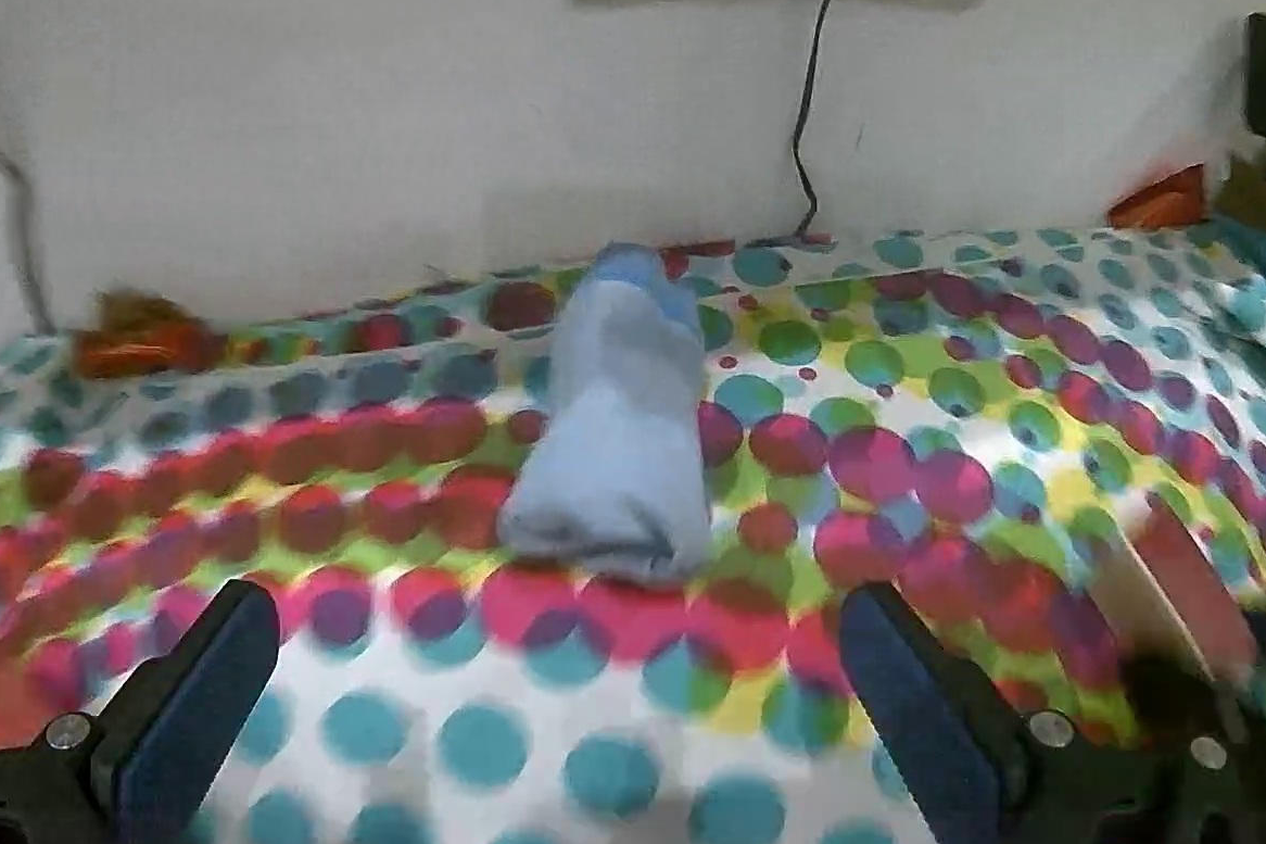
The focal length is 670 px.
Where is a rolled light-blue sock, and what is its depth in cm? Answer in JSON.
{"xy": [617, 439], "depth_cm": 16.2}
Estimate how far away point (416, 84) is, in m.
0.222
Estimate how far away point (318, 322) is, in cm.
28.2
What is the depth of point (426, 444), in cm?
22.8
